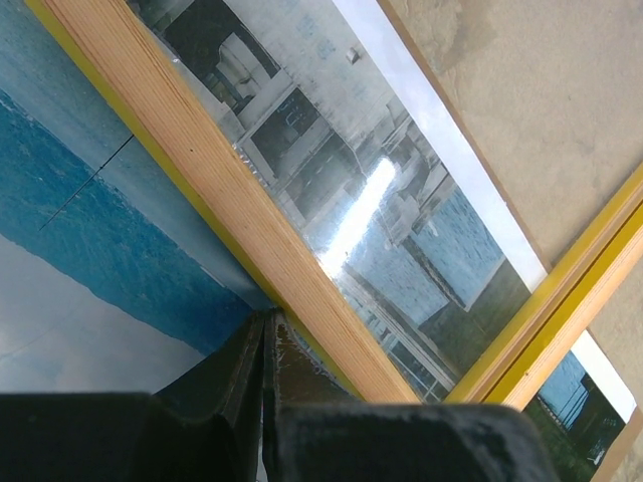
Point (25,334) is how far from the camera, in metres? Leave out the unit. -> 0.116
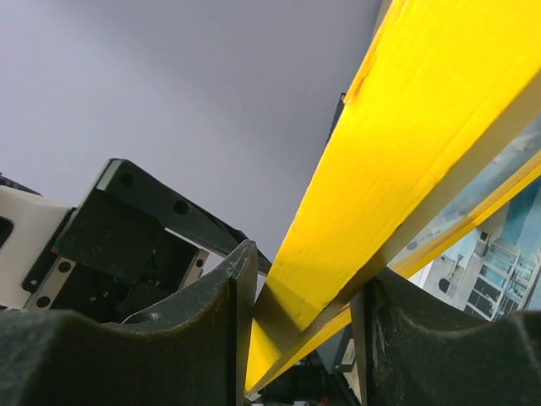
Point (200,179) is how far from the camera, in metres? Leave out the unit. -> 0.829
